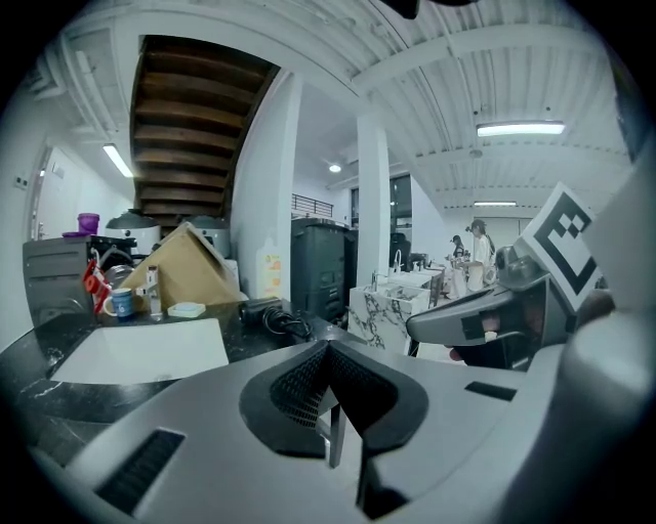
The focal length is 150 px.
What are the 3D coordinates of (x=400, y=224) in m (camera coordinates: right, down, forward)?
(2.670, -1.406, 5.279)

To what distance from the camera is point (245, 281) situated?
1485 mm

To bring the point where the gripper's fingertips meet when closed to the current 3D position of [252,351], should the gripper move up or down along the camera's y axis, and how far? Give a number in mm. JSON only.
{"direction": "down", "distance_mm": 137}

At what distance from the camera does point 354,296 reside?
3.490 feet

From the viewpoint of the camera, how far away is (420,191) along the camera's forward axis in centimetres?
468.4

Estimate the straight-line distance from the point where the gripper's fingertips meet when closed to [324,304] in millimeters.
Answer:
1186

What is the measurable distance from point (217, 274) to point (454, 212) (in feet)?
20.332

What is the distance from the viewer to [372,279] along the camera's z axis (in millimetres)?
1172

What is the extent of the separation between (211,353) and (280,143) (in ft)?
4.000

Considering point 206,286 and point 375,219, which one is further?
point 375,219

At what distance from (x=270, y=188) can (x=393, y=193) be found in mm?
5659

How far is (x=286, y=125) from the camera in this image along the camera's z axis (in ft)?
2.842

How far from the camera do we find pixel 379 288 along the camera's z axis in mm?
1247

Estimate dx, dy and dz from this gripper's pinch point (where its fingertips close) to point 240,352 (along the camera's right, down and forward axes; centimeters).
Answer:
(-19.3, 13.8, 16.6)

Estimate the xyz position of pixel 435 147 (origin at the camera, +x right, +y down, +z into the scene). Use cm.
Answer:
(183.6, -196.9, 195.6)

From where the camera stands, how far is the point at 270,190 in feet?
3.294

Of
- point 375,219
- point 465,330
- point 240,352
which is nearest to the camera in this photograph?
point 465,330

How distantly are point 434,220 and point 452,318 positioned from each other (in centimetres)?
589.1

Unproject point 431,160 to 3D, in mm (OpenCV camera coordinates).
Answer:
(1923, -1915, 2242)

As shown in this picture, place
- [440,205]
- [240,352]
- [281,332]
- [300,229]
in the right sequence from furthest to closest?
[440,205]
[300,229]
[281,332]
[240,352]

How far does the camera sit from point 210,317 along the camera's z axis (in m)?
0.417

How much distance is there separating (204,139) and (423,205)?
19.428ft

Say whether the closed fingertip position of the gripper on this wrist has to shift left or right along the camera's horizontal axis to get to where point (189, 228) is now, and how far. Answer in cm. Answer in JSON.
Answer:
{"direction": "left", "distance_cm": 47.7}

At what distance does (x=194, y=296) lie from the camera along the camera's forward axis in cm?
47.5

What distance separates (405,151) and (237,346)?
308.1 cm

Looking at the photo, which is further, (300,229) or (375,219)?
(375,219)
